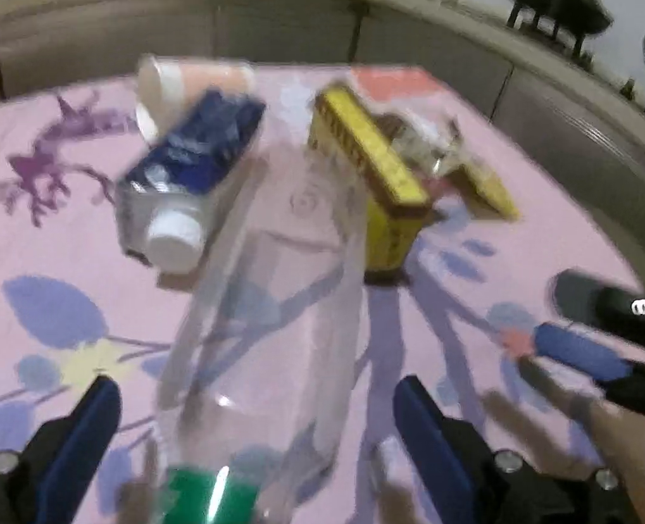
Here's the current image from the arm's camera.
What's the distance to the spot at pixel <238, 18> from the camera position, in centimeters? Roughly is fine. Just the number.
61
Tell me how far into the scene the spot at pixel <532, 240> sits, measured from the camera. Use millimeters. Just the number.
291
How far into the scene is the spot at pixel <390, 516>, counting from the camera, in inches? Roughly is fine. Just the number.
5
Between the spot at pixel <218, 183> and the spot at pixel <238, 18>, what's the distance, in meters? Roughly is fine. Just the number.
0.60
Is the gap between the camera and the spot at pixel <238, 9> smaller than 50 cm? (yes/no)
no
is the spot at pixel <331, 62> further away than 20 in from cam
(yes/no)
yes
